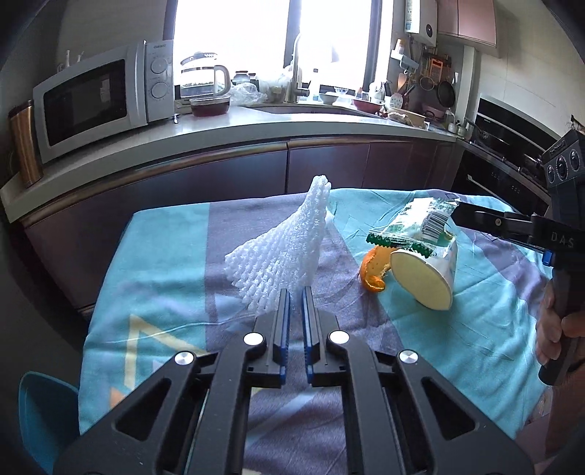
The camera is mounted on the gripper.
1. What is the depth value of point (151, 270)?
Depth: 211 millimetres.
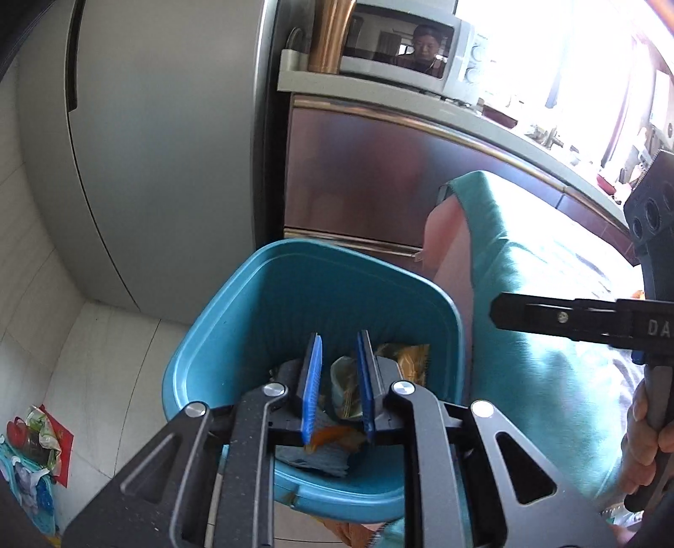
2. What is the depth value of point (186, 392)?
Depth: 133 millimetres.
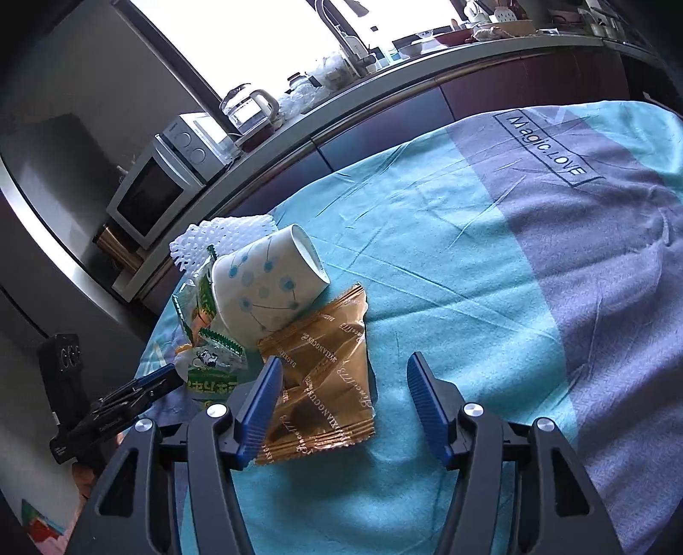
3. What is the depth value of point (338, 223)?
Depth: 252 millimetres.
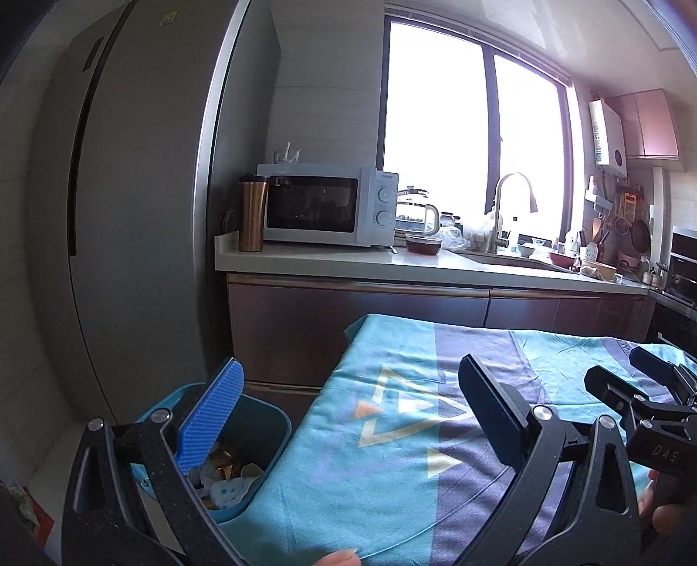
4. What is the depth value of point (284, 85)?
Depth: 970 millimetres.
